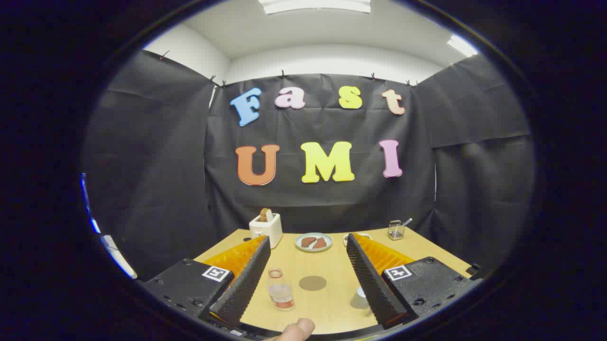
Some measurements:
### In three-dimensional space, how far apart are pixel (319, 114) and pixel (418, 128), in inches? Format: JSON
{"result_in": 33.1}

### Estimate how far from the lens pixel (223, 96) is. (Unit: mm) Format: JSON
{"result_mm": 1074}

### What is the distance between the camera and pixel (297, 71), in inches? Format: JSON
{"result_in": 43.9}

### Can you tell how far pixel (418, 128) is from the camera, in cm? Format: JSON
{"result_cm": 98.7}

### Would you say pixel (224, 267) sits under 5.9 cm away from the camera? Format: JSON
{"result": false}

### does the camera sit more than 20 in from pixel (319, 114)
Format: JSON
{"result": true}

